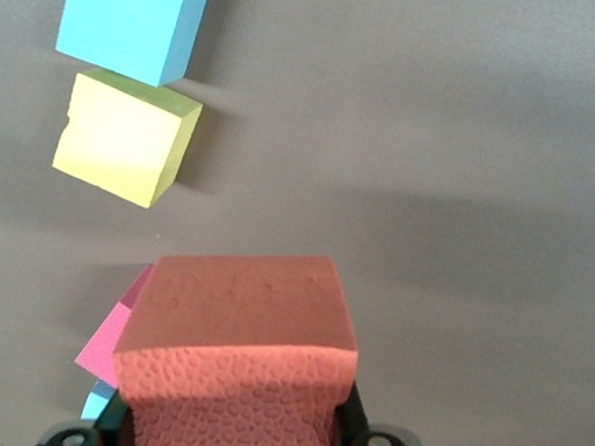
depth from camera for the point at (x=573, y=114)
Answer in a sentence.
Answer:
I'd say 344 millimetres.
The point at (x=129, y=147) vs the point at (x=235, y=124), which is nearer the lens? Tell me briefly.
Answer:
The point at (x=129, y=147), it seems.
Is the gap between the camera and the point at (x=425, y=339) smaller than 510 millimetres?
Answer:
Yes
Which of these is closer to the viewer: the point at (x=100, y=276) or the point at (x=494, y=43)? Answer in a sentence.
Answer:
The point at (x=494, y=43) is closer.
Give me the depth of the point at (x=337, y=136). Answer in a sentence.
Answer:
I'd say 353 millimetres.
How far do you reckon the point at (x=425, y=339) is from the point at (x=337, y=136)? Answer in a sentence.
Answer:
They're about 169 millimetres apart.
